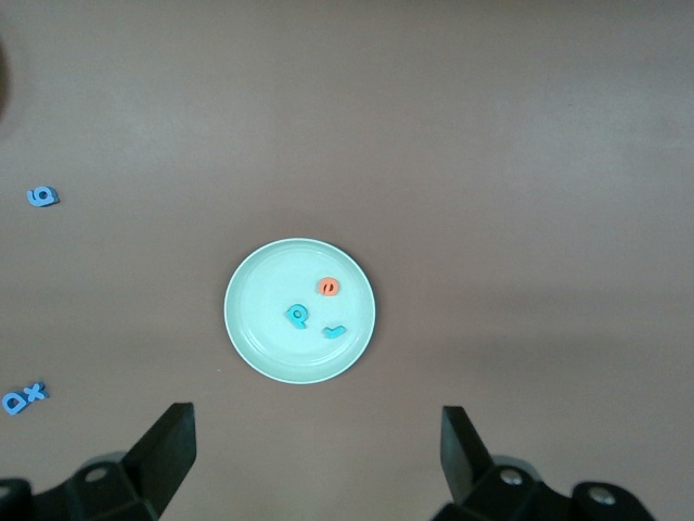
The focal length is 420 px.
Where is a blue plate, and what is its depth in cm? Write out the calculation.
Position in the image: (299, 330)
Edges: (225, 310), (374, 310)
Size in the image = 374 - 225 = 149 px
Actual size ≈ 19.8 cm
Distance from the camera = focal length · actual size / size in the image = 420 · 19.8 / 149 = 55.8 cm
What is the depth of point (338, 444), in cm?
60.7
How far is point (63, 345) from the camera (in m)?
0.588
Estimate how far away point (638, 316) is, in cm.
57.0
